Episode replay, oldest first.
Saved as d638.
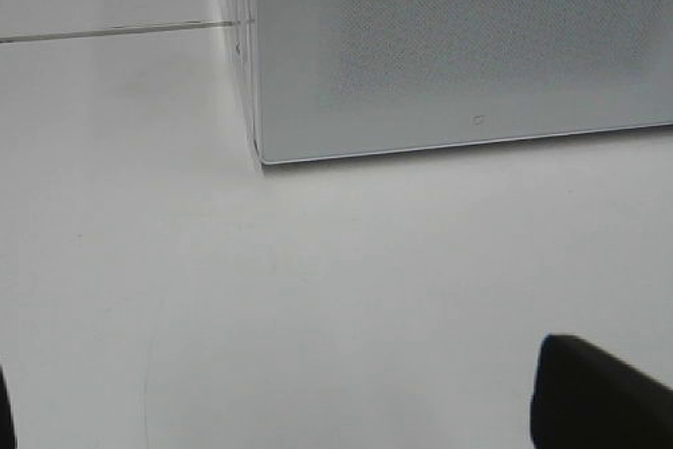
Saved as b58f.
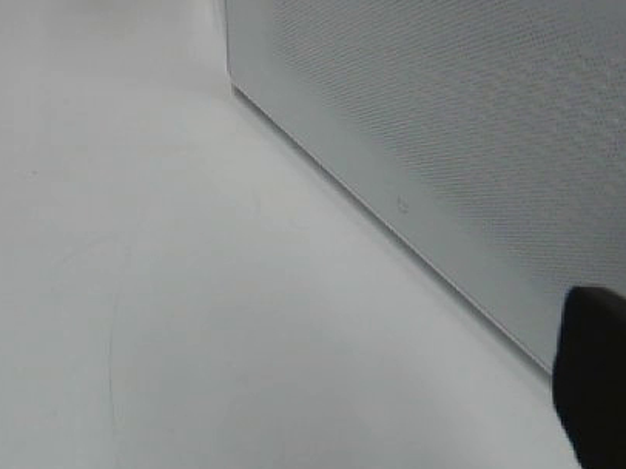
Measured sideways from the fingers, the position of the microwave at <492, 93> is 10.5 cm to the right.
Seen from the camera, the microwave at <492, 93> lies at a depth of 33.1 cm.
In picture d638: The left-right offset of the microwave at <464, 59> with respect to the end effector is 14.3 cm to the right.
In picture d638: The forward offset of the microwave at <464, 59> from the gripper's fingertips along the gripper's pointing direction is 39.6 cm.
